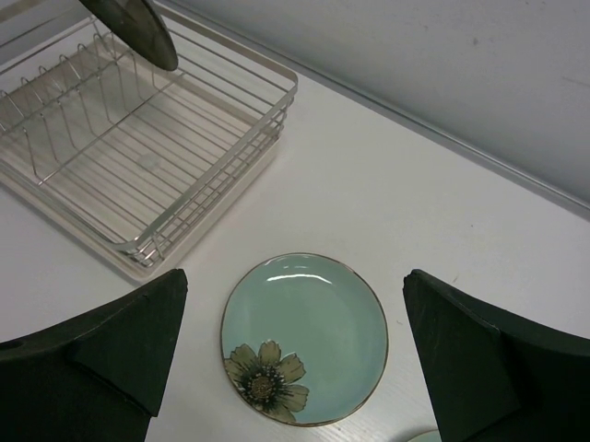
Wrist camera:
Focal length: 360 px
Teleop check — nudging the hand 20cm forward, would it still be short of the brown plate located at x=138, y=28? (yes/no) Answer: yes
lateral offset of the brown plate located at x=138, y=28 from the gripper fingers? [cm] Roughly is fine. Number only. Use signs: + is left. Answer: 17
